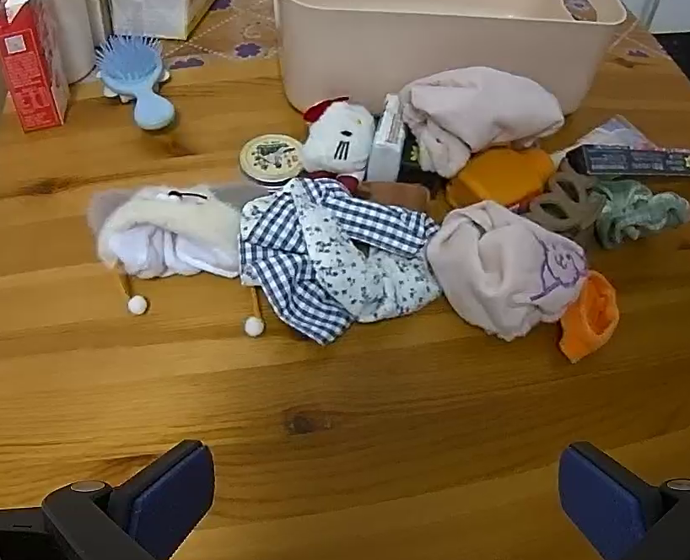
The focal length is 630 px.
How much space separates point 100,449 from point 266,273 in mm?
151

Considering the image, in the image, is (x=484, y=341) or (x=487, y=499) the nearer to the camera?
(x=487, y=499)

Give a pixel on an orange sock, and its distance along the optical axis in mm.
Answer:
(593, 318), 426 mm

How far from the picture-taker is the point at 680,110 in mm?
615

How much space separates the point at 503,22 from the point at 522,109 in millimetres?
74

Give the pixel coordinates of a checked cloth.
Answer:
(323,255)

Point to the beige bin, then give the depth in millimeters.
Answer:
(441, 18), 453 millimeters

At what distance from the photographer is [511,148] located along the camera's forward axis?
1.621ft

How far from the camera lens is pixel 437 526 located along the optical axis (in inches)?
13.51

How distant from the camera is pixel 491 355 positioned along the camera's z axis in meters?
0.41

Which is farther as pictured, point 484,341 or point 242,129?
point 242,129

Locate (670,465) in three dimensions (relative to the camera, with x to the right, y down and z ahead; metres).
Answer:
(0.217, 0.124, 0.373)

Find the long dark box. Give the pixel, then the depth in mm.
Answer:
(644, 162), 509 mm

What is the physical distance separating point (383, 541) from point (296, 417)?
0.09 m

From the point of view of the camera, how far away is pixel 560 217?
478 millimetres

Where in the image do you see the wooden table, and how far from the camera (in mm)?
[306, 406], 382 mm

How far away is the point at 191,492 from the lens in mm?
121

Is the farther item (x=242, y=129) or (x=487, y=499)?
(x=242, y=129)

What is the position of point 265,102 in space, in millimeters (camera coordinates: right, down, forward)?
(-72, -157, 543)

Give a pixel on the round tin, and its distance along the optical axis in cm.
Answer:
[270, 158], 48.6 cm

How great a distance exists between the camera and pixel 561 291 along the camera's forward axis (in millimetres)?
402

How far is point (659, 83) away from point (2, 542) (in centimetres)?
74.0

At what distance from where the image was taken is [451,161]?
0.46m
